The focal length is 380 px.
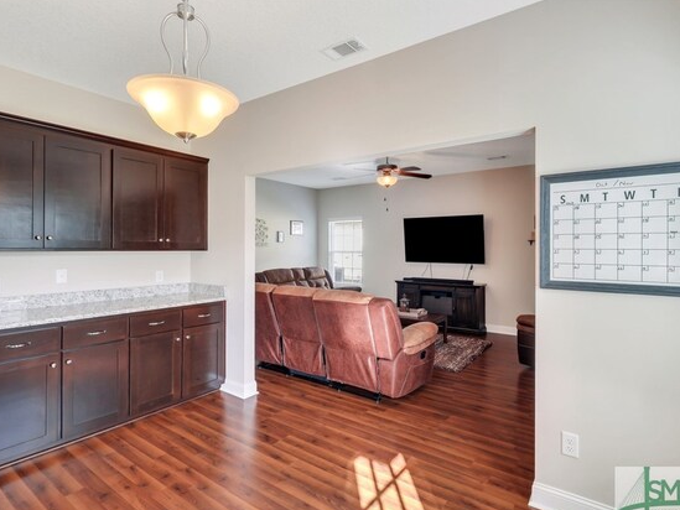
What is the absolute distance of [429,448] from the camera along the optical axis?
275cm

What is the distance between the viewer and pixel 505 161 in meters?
5.86

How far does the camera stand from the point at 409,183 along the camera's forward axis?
7.34 meters

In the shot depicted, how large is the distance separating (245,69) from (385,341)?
8.49 feet

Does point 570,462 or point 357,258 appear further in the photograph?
point 357,258

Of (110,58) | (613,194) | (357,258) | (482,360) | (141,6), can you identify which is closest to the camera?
(613,194)

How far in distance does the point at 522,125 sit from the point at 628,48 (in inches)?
22.5

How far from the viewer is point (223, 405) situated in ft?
11.6

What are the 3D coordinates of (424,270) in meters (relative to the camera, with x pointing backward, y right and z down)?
(-7.25, 1.62, 0.30)

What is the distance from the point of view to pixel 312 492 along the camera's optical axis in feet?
7.42

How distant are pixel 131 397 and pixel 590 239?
3.51m

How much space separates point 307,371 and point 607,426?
111 inches

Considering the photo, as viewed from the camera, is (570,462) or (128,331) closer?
(570,462)

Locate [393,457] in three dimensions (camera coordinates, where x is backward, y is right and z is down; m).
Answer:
(-2.64, 0.37, 1.42)

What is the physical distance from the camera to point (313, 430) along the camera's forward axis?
305cm

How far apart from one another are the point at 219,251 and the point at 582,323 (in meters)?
3.22

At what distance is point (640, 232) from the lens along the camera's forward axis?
73.2 inches

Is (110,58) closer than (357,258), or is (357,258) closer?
(110,58)

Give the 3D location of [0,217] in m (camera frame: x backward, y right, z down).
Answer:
(-2.75, -2.43, -0.27)

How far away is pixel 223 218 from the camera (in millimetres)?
3885

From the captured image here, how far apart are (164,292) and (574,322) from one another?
3678mm

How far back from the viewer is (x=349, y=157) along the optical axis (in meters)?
2.99

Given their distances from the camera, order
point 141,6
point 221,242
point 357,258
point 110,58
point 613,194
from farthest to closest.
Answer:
point 357,258 → point 221,242 → point 110,58 → point 141,6 → point 613,194
